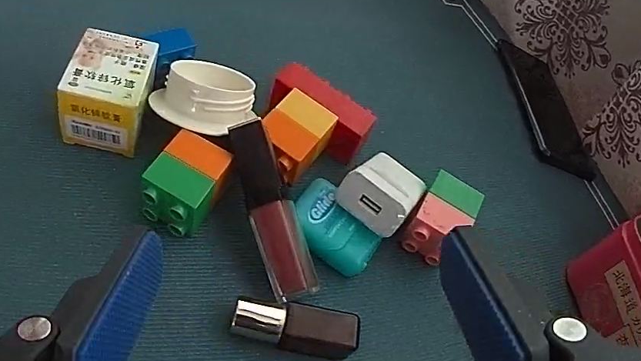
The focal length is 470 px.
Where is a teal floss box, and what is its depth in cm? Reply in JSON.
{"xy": [337, 228], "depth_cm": 24.0}
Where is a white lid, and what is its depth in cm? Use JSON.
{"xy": [204, 97], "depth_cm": 24.3}
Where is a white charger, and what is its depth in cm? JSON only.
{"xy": [381, 193], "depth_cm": 23.5}
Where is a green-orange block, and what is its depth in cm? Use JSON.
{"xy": [187, 182], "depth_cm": 21.9}
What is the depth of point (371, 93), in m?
0.35
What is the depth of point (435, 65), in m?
0.40
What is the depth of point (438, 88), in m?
0.38
